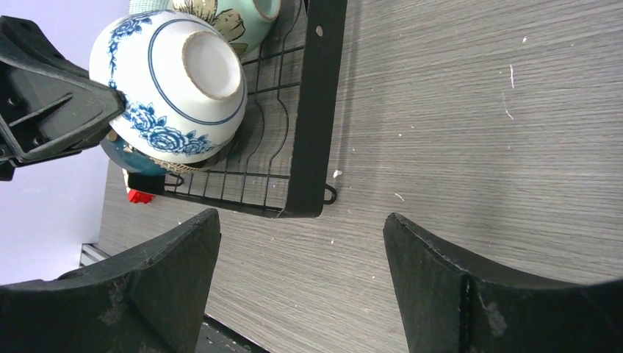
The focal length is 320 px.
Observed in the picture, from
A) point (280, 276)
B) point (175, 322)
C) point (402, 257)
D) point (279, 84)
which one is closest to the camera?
point (175, 322)

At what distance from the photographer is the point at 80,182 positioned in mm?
696

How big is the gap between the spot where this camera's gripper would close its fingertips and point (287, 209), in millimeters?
97

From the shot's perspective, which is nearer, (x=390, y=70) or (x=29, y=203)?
(x=390, y=70)

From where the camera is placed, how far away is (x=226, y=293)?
38.2 cm

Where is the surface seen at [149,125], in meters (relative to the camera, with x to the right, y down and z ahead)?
(-0.105, -0.036, 0.209)

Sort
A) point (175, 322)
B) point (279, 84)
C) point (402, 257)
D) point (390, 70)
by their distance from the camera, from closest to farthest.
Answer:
1. point (175, 322)
2. point (402, 257)
3. point (390, 70)
4. point (279, 84)

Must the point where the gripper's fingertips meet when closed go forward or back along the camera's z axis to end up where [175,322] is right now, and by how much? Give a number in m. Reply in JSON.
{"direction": "back", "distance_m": 0.050}

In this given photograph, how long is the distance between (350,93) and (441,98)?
84 mm

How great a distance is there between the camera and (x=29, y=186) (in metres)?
0.630

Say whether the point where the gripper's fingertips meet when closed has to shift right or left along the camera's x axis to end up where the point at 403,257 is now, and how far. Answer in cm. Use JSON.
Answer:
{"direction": "right", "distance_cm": 3.9}

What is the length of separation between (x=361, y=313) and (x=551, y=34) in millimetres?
243

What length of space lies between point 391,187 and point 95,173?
71.8 centimetres

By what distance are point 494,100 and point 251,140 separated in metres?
0.253

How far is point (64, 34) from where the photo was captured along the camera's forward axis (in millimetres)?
647

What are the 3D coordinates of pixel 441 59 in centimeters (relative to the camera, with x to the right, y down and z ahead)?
(10.3, -9.4, 24.4)

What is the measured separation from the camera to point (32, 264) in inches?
25.59

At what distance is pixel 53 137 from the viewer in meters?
0.216

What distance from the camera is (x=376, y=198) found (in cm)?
26.9

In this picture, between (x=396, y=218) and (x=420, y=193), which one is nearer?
(x=396, y=218)

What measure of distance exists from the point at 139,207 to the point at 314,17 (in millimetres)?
466

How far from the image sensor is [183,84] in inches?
7.98

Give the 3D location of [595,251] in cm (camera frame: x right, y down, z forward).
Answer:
(16.3, 4.0, 17.9)

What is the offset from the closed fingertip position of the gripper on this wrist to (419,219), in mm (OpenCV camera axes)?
(89, 12, 95)

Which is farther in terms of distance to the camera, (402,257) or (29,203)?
(29,203)

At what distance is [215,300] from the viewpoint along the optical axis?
15.53 inches

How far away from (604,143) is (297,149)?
189 mm
